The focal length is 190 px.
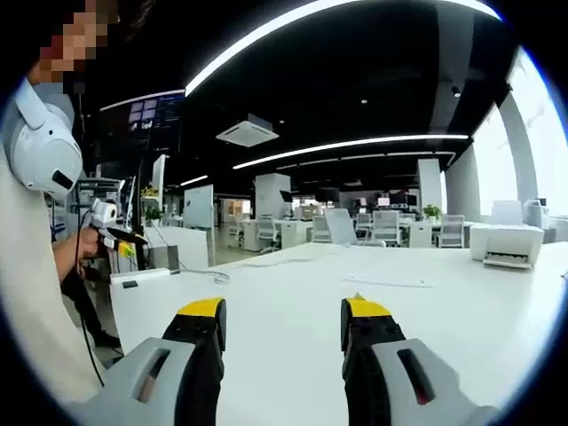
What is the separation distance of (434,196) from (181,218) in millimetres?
7276

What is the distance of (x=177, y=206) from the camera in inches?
190.61

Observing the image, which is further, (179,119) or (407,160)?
(407,160)

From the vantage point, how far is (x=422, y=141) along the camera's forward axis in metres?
3.546

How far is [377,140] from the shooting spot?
3530mm

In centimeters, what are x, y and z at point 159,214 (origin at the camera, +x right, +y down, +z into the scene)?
(-213.9, -2.7, 272.3)

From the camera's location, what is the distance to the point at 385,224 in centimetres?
279.8

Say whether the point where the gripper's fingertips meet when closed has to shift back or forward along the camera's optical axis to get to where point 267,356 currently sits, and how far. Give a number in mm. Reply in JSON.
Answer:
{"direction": "forward", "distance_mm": 86}

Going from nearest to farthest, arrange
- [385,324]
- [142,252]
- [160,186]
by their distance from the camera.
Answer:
1. [385,324]
2. [142,252]
3. [160,186]

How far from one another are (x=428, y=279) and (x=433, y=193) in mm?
5388

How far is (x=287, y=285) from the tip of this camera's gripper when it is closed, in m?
0.411

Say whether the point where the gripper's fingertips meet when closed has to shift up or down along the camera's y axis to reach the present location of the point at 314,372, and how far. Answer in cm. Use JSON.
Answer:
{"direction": "down", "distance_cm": 14.6}

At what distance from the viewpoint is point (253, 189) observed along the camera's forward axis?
207.61 inches

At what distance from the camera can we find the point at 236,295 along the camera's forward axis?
435 mm

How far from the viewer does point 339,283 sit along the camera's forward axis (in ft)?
1.677

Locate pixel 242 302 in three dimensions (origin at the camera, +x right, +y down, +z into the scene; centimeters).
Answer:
(-9.4, 20.0, 39.5)

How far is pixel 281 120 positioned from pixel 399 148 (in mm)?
3350

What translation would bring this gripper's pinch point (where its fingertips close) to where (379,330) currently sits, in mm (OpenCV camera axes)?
(28, -8, -68)

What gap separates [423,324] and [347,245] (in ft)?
2.900

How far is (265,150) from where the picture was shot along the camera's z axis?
465.2 cm

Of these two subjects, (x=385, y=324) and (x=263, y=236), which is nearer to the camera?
(x=385, y=324)

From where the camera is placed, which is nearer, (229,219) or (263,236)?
(263,236)

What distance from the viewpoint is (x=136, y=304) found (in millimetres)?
292

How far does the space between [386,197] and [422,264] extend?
16.528 feet

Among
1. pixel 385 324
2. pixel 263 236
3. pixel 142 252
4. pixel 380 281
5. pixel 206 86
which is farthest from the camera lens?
pixel 263 236

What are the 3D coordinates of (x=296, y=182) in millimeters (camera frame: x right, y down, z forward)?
(425, -1056, 5823)

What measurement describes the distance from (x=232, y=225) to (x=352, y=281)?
482.2 cm
